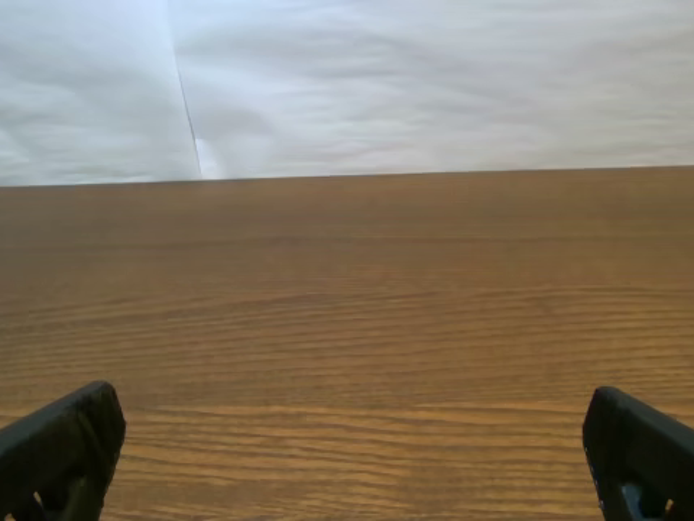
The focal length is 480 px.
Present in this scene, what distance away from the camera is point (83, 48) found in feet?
1.840

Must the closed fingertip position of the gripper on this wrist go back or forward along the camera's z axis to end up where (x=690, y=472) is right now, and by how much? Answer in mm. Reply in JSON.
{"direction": "back", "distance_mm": 30}

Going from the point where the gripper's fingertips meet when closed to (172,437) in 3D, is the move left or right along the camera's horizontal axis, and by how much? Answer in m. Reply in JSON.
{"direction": "left", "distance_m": 0.111}

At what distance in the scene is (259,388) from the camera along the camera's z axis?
1.079 ft

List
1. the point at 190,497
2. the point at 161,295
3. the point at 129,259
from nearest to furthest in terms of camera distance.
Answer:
the point at 190,497
the point at 161,295
the point at 129,259

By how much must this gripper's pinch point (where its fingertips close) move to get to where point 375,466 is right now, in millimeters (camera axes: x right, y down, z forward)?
(15, 89, 175)

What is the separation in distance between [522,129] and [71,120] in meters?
0.573

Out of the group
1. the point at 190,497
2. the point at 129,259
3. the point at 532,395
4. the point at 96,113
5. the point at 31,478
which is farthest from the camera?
the point at 96,113

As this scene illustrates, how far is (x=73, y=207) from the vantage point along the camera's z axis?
589mm

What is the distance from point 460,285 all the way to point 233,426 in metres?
0.222

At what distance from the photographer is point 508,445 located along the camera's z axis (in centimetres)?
28.0

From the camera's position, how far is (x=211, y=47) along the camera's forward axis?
55.4 centimetres

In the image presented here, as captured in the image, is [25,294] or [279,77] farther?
[279,77]

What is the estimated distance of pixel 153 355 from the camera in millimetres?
362

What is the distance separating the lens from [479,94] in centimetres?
56.7

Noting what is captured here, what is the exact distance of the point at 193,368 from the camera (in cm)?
34.9

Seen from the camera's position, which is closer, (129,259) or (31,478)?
(31,478)

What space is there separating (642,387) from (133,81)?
61.1cm

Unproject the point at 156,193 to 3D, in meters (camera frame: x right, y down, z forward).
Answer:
(-0.246, -0.087, 0.614)

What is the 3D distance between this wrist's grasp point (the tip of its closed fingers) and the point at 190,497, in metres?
0.212

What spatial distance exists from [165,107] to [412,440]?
1.665ft

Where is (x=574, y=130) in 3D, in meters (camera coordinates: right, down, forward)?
(0.282, -0.160, 0.584)

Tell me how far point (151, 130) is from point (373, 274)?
1.229 feet

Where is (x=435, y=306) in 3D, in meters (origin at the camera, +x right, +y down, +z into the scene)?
(0.074, 0.038, 0.393)

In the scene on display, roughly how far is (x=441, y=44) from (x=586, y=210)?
0.247 metres

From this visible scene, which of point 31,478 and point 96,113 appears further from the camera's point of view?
point 96,113

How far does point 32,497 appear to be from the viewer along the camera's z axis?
0.239ft
